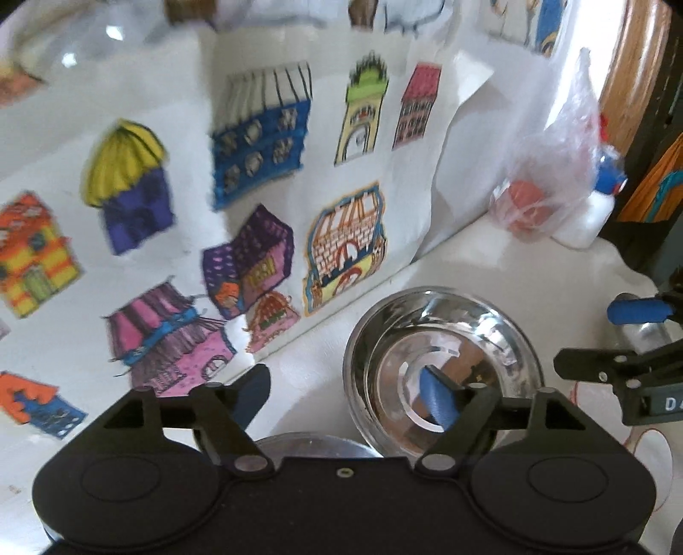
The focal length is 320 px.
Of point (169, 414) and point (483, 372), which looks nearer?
point (169, 414)

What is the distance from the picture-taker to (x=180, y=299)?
157 millimetres

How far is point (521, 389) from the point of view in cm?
22.7

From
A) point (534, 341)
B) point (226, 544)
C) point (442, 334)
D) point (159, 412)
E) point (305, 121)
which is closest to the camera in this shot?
point (226, 544)

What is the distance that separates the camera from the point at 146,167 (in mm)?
99

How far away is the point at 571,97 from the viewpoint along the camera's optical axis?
0.804ft

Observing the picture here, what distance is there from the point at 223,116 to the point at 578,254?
47.4cm

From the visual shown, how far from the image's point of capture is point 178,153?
106 mm

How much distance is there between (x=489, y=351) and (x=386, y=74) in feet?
0.744

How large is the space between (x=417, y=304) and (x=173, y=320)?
0.623 ft

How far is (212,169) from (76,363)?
0.416 feet

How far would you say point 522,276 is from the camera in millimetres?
338

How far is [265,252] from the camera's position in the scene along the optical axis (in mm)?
184

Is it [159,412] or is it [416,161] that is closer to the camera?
[159,412]

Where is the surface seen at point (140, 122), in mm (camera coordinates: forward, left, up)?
(86, 74, 62)

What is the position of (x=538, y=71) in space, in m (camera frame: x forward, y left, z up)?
(0.261, -0.234, 0.268)

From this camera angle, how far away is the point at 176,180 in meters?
0.113
